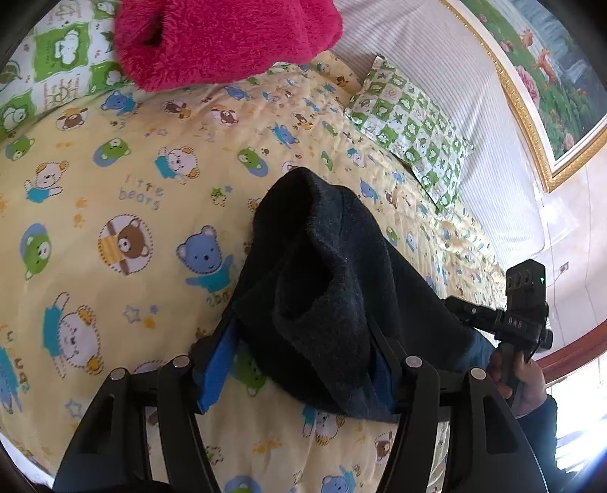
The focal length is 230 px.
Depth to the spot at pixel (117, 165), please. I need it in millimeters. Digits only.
108
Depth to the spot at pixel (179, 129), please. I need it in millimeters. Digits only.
151
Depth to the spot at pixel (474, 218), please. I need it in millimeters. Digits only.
575
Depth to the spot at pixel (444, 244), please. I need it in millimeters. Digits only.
427
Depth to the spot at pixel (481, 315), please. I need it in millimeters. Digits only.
193
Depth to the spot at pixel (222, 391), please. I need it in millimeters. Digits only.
95
